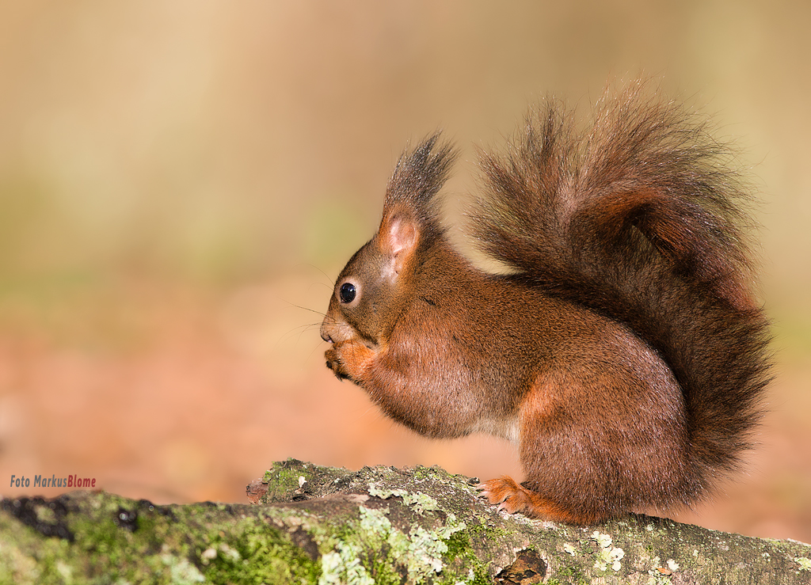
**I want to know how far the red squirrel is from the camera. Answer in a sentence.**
The red squirrel lies at roughly 40.1 centimetres from the camera.

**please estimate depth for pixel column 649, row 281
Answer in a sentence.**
From where the picture was taken, pixel column 649, row 281 is about 39.0 centimetres away.

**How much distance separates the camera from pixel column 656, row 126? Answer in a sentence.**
Along the camera's viewing axis, pixel column 656, row 126 is 38.6 centimetres out.

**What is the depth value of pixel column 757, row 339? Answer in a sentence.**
The camera is separated from pixel column 757, row 339 by 38.2 centimetres.

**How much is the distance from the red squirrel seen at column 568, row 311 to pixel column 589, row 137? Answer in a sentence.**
distance from the red squirrel seen at column 568, row 311 to pixel column 589, row 137 is roughly 8.2 centimetres

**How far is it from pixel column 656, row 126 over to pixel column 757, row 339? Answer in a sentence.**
The direct distance between pixel column 656, row 126 and pixel column 757, row 339 works out to 10.6 centimetres.

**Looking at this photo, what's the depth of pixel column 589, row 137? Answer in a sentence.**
Along the camera's viewing axis, pixel column 589, row 137 is 39.9 centimetres out.

